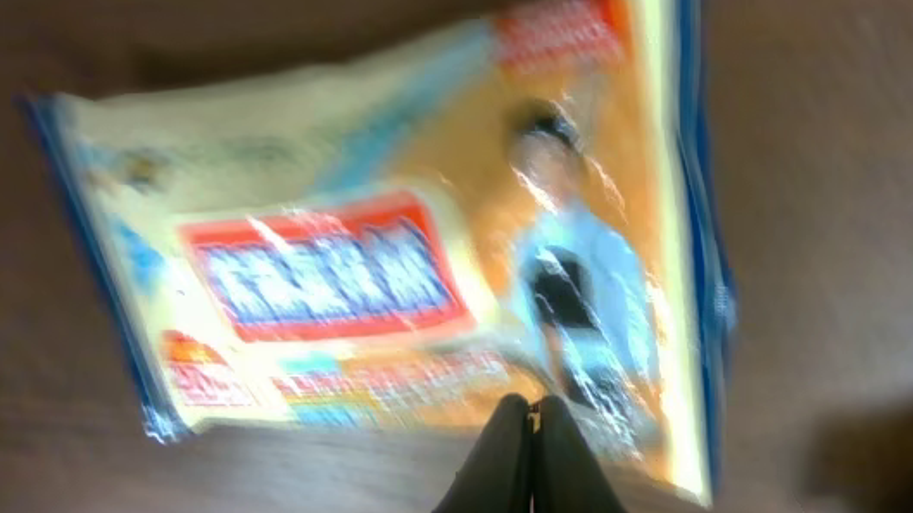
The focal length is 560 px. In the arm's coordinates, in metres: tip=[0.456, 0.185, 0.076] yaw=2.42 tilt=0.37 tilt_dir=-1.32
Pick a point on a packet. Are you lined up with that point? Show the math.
Packet: at (399, 230)
Where the gripper would land: (594, 307)
Error right in the image ≈ -0.053 m
Error up in the image ≈ 0.017 m
Image right, in the arm's axes = (cos(yaw), sin(yaw)) = (cos(2.42), sin(2.42)) = (-0.751, 0.661)
Image up, in the arm's axes = (-sin(yaw), cos(yaw)) = (-0.661, -0.751)
Move = error right * image right + error up * image up = -0.053 * (-0.751, 0.661) + 0.017 * (-0.661, -0.751) = (0.029, -0.048) m
New position = tip + move = (0.456, 0.185) + (0.029, -0.048) = (0.485, 0.137) m
Length of the move = sqrt(0.029^2 + (-0.048)^2) = 0.056 m
Lined up (within 0.02 m)? 0.056 >= 0.02, so no
